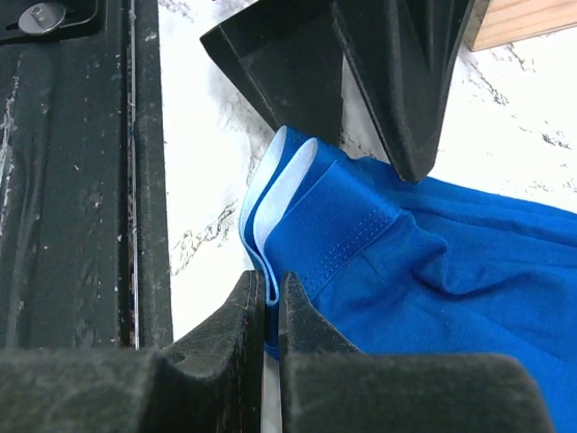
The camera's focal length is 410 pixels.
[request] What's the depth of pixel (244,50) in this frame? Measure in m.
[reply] 0.16 m
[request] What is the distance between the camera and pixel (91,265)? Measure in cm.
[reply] 18 cm
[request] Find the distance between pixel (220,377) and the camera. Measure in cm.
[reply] 6 cm
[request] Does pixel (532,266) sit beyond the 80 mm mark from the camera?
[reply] Yep
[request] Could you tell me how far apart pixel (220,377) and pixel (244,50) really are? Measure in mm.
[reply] 137 mm
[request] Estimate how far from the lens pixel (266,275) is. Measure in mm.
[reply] 140 mm
